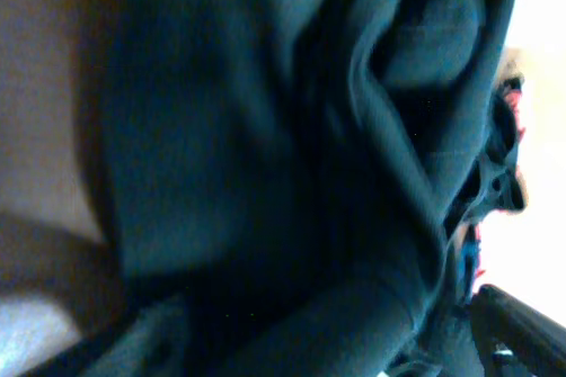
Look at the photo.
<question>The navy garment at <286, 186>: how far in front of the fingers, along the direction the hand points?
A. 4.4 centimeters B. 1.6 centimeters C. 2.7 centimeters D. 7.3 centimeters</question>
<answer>B</answer>
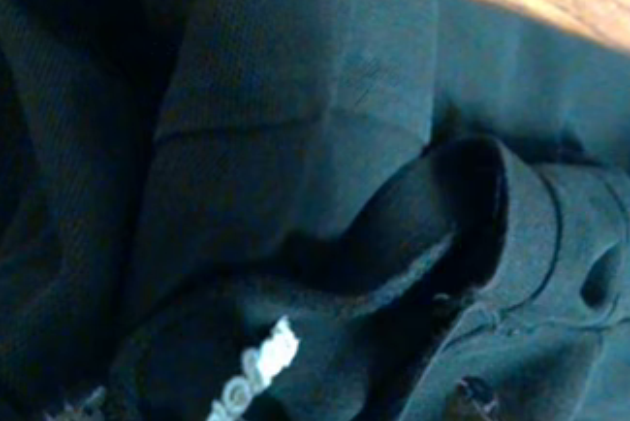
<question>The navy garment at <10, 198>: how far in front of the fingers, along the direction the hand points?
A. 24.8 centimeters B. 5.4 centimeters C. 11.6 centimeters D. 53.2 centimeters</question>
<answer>B</answer>
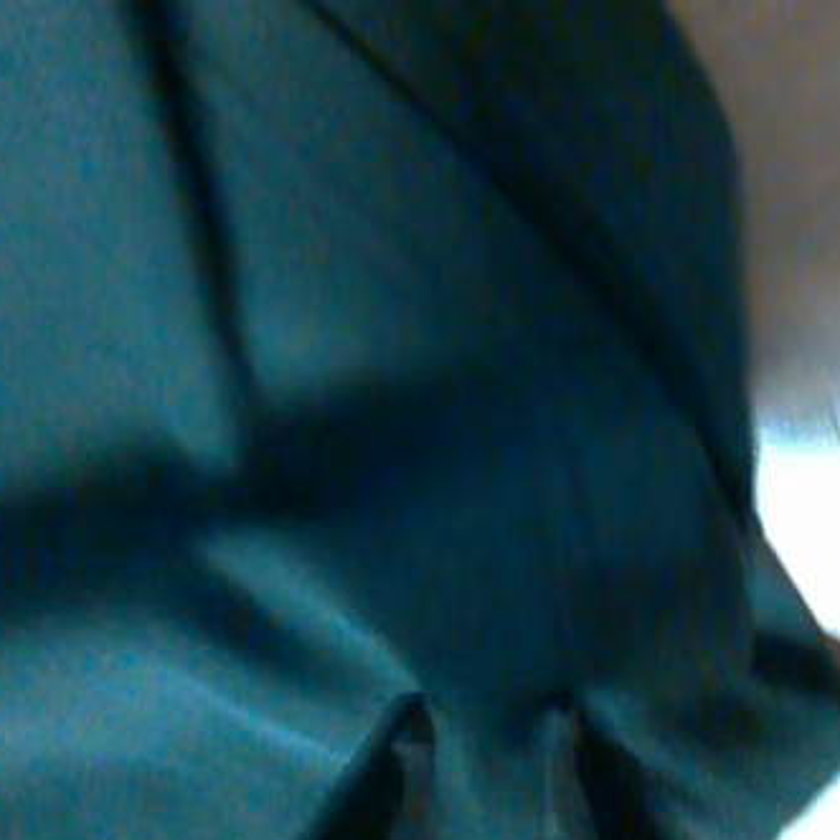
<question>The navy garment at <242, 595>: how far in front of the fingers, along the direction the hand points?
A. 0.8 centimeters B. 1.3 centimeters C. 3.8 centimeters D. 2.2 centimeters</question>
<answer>C</answer>
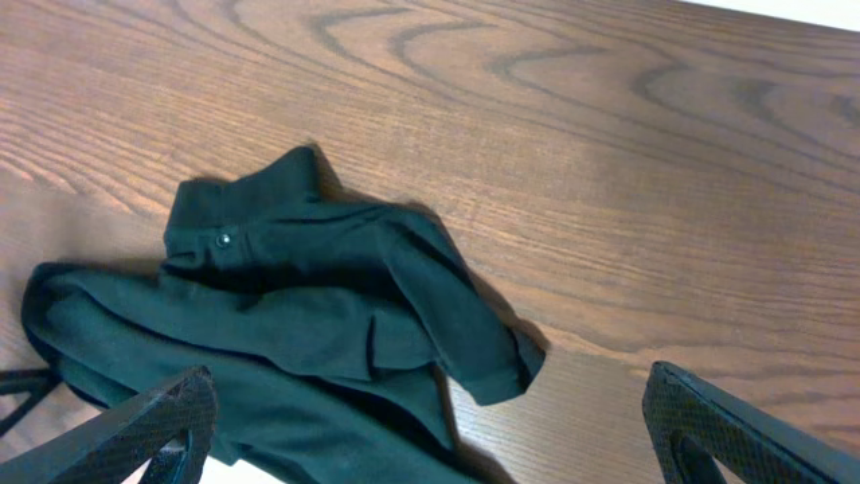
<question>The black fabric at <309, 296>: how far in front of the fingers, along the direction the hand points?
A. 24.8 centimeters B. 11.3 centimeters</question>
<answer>A</answer>
